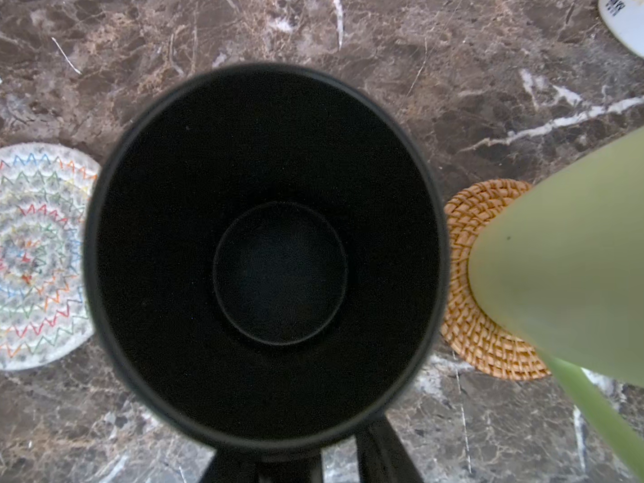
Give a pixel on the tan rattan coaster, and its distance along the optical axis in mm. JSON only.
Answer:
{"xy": [468, 235], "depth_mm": 177}

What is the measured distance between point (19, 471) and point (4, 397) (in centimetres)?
3.3

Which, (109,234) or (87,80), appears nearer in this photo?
(109,234)

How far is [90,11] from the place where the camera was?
0.581 feet

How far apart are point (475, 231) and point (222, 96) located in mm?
155

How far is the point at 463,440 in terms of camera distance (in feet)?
0.542

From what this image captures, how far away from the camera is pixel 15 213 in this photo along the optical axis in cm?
14.9

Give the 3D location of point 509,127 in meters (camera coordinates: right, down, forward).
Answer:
(0.119, -0.068, 0.198)

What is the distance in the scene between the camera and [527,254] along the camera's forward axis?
11.9cm

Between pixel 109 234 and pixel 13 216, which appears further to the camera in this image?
pixel 13 216

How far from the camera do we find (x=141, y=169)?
72mm

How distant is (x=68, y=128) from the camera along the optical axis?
0.165 metres

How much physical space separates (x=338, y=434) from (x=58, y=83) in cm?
22.4

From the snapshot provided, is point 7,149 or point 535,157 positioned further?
point 535,157

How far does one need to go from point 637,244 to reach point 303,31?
0.627ft

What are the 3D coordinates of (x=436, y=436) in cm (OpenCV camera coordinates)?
(6.1, 9.7, 16.4)

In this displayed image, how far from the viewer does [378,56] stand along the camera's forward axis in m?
0.195

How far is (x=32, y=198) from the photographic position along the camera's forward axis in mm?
151
